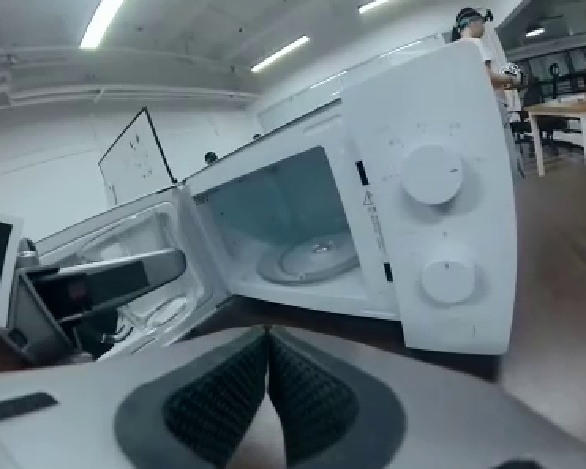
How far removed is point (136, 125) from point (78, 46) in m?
1.419

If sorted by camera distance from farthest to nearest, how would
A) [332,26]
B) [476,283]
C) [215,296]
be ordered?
[332,26], [215,296], [476,283]

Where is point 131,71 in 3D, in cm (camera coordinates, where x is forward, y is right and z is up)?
(265.8, -242.7, 246.0)

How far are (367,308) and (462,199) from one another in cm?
17.7

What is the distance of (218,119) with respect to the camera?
14.769 feet

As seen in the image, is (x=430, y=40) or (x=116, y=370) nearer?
(x=116, y=370)

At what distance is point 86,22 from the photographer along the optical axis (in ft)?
5.428

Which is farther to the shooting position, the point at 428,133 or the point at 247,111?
the point at 247,111

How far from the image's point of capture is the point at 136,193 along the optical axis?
1814 millimetres

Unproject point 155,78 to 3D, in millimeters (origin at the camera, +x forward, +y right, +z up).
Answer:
(3005, -2203, 2525)

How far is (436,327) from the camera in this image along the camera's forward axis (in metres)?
0.192

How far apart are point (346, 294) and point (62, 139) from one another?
150.08 inches

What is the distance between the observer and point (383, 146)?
0.156 m

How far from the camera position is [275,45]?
14.018 feet

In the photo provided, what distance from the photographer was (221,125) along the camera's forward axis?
4.575 metres

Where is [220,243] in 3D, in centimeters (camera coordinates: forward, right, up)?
(44.2, -13.8, -2.0)

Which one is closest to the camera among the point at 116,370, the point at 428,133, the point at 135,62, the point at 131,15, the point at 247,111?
the point at 116,370

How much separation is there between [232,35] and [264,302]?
529.2 centimetres

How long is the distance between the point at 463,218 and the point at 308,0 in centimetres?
506.6

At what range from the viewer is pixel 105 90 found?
7.216ft

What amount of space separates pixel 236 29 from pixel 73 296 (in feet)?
17.448

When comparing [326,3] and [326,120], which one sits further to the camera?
[326,3]

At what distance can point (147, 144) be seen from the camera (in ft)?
4.880
